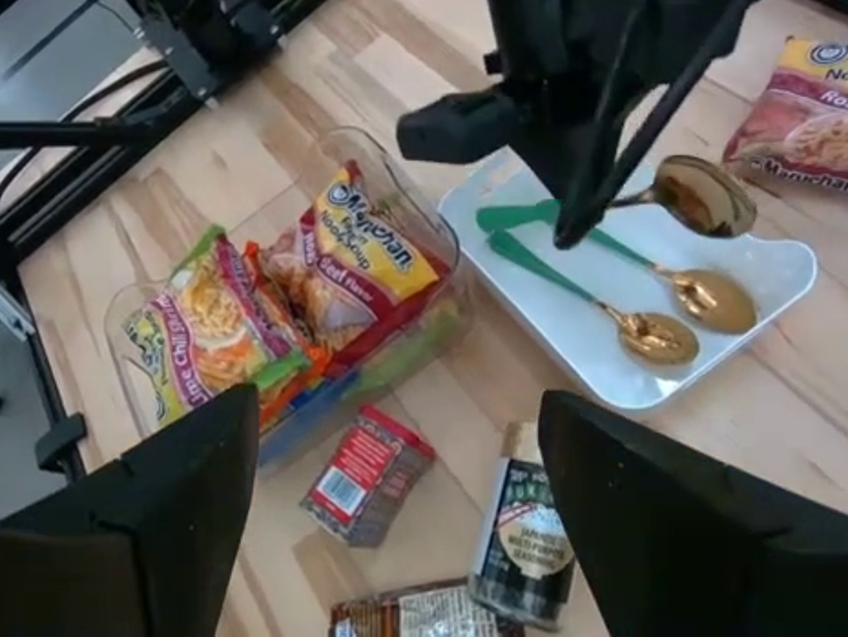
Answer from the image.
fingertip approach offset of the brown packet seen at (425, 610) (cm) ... 19.7
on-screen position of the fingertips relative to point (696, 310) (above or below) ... below
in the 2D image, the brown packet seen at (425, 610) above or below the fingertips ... below
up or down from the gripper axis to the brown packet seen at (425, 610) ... down
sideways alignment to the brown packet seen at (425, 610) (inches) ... right 1.6
